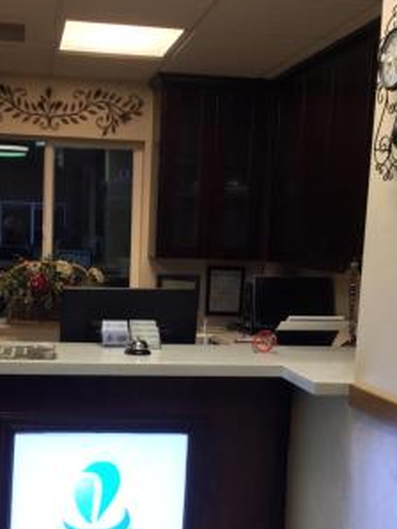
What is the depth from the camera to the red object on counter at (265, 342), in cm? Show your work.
Edges: (251, 341), (277, 341)
True size parallel to the image plane ≈ 9.4 cm
Apparent size = 277 − 251 = 26 px
Focal length ≈ 710 px
Distance = focal length × true size / apparent size = 710 × 9.4 / 26 = 256.7 cm
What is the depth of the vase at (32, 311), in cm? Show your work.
Edges: (5, 311), (59, 312)
True size parallel to the image plane ≈ 33.8 cm
Apparent size = √((59 − 5)² + (312 − 311)²) = 54 px
Distance = focal length × true size / apparent size = 710 × 33.8 / 54 = 444.4 cm
